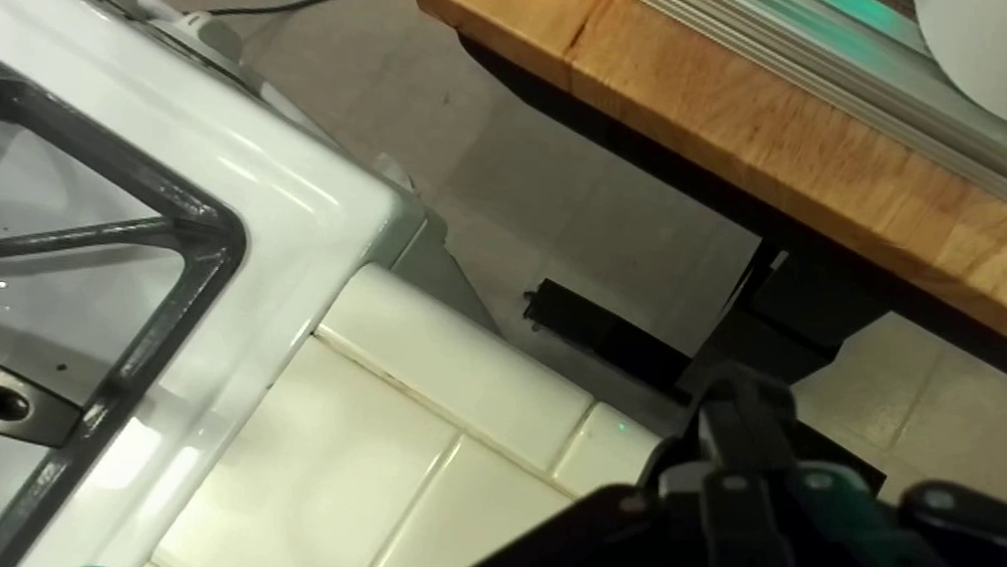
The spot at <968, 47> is 2 centimeters above the countertop.
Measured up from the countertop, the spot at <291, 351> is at 0 centimeters.
